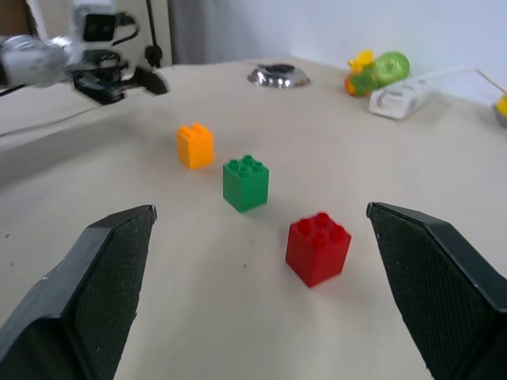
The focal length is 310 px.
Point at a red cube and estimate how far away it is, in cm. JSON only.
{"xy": [319, 241], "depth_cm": 21.5}
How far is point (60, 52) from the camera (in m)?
0.382
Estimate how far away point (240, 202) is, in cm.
30.0
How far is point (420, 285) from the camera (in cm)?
7.4
